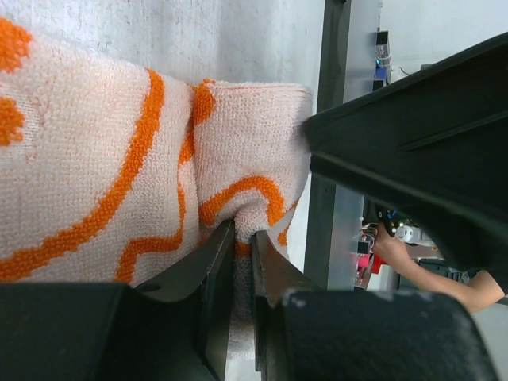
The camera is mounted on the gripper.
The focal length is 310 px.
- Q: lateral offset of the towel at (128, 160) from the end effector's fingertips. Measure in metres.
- 0.036 m left, more or less.
